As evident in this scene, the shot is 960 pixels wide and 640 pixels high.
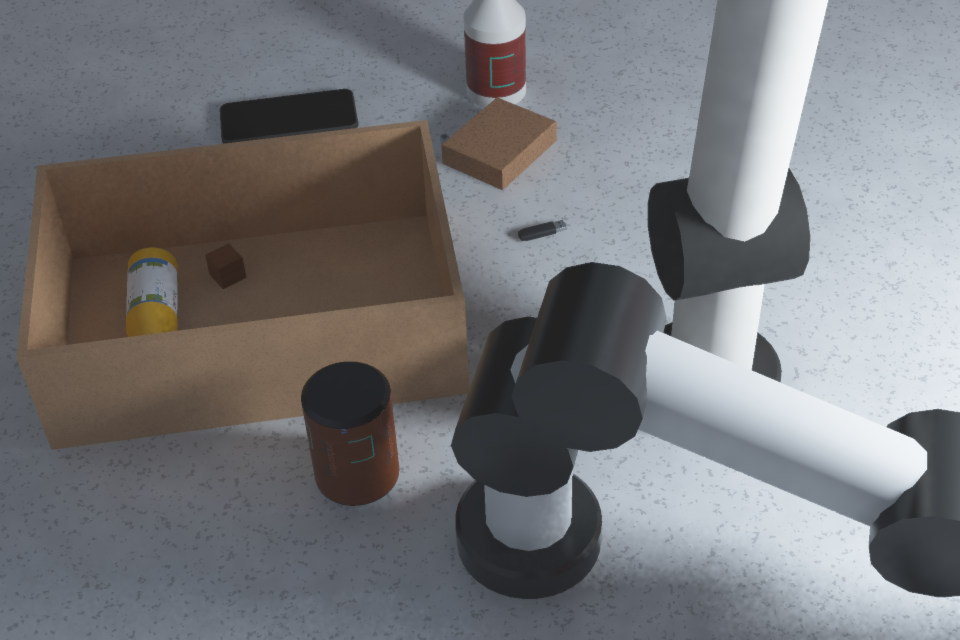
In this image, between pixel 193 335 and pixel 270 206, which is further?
pixel 270 206

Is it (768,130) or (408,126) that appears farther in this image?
(408,126)

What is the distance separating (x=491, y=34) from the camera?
1549 mm

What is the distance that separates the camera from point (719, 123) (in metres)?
1.041

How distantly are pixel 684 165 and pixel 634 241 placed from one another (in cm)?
13.6

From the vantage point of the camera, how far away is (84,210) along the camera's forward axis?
141.5 cm

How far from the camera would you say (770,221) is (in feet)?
3.692

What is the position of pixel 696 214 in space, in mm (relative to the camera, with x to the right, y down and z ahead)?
(170, -83, 1123)

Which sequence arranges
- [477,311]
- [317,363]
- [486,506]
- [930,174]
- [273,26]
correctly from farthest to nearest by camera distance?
[273,26] > [930,174] > [477,311] > [317,363] > [486,506]

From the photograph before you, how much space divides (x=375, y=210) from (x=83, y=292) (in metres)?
0.304

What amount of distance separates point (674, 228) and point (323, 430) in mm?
326

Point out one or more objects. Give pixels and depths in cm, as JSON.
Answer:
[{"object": "cube", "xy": [225, 266], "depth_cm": 140.2}, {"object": "box", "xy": [499, 143], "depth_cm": 152.9}]

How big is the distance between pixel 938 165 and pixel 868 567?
54.1cm

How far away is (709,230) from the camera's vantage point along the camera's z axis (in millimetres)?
1120

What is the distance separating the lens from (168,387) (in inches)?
49.13

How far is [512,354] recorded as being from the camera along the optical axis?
1.052m

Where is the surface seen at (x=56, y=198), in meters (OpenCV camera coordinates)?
(-0.415, -0.119, 1.399)

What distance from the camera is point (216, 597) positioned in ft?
3.819
